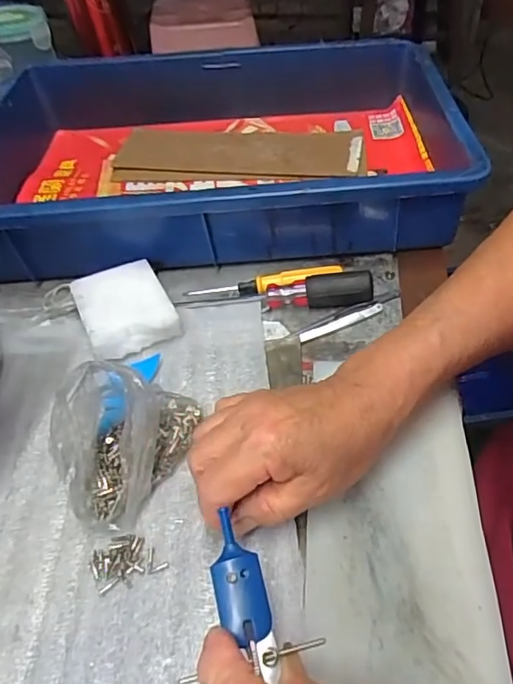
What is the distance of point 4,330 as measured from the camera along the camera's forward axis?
0.42 metres

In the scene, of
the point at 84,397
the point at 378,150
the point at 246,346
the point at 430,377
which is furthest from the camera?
the point at 378,150

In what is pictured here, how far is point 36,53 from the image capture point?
0.60 m

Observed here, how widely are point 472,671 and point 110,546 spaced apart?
0.621 ft

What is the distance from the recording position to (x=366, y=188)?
0.37 meters

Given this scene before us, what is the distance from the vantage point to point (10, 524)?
311 millimetres

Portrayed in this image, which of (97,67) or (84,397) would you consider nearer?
(84,397)

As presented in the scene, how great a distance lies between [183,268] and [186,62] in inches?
10.86

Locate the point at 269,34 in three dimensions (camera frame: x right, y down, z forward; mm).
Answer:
(75, -1414, 2425)

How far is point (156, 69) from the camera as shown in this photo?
59.2 centimetres

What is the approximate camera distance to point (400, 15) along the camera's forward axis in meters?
2.12

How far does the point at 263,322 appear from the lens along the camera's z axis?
40.0cm

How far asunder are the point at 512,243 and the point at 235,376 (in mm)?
196

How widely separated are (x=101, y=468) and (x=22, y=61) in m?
0.48

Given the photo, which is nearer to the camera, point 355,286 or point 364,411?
point 364,411

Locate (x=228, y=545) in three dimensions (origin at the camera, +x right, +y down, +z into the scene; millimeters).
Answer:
(-11, 90, 238)

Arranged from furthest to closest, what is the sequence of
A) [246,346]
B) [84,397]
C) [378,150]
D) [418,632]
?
1. [378,150]
2. [246,346]
3. [84,397]
4. [418,632]

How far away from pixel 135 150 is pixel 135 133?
4.0cm

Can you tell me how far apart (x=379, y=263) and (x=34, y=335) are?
0.27m

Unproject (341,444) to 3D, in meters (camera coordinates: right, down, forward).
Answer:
(0.043, 0.050, 0.258)

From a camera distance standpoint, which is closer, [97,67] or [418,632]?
[418,632]

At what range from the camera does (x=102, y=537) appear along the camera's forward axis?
300mm

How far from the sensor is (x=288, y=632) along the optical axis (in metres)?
0.25
